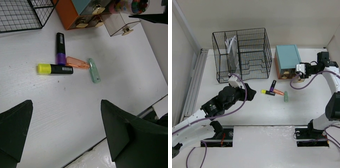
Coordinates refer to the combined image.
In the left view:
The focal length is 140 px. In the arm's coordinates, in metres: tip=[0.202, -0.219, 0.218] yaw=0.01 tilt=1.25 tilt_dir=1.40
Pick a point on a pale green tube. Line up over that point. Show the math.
Pale green tube: at (94, 70)
Where the gripper would land: (25, 119)
Gap right in the image ~ 0.200 m
Gap up in the image ~ 0.163 m
Image right, in the arm's axes = (cos(yaw), sin(yaw)) = (cos(0.01), sin(0.01)) = (1.000, 0.010)
Image up, in the arm's axes = (-sin(yaw), cos(yaw)) = (-0.010, 1.000)
Move = gap right * image right + gap up * image up = 0.200 * (1.000, 0.010) + 0.163 * (-0.010, 1.000) = (0.198, 0.165) m
Target = tip + move = (0.202, -0.219) + (0.198, 0.165) = (0.400, -0.054) m
Length of the move = sqrt(0.198**2 + 0.165**2) = 0.258 m
Lined up before the move (within 0.02 m)? 0.258 >= 0.02, so no
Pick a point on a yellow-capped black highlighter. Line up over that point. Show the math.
Yellow-capped black highlighter: at (54, 69)
Where the gripper would land: (25, 119)
Gap right in the image ~ 0.061 m
Gap up in the image ~ 0.135 m
Image right, in the arm's axes = (cos(yaw), sin(yaw)) = (cos(0.01), sin(0.01)) = (1.000, 0.010)
Image up, in the arm's axes = (-sin(yaw), cos(yaw)) = (-0.010, 1.000)
Move = gap right * image right + gap up * image up = 0.061 * (1.000, 0.010) + 0.135 * (-0.010, 1.000) = (0.060, 0.136) m
Target = tip + move = (0.202, -0.219) + (0.060, 0.136) = (0.262, -0.083) m
Length of the move = sqrt(0.060**2 + 0.136**2) = 0.149 m
Lined up before the move (within 0.02 m)? 0.149 >= 0.02, so no
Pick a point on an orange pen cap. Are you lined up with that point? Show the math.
Orange pen cap: at (77, 62)
Where the gripper would land: (25, 119)
Gap right in the image ~ 0.135 m
Gap up in the image ~ 0.176 m
Image right, in the arm's axes = (cos(yaw), sin(yaw)) = (cos(0.01), sin(0.01)) = (1.000, 0.010)
Image up, in the arm's axes = (-sin(yaw), cos(yaw)) = (-0.010, 1.000)
Move = gap right * image right + gap up * image up = 0.135 * (1.000, 0.010) + 0.176 * (-0.010, 1.000) = (0.133, 0.177) m
Target = tip + move = (0.202, -0.219) + (0.133, 0.177) = (0.335, -0.042) m
Length of the move = sqrt(0.133**2 + 0.177**2) = 0.221 m
Lined up (within 0.02 m)? 0.221 >= 0.02, so no
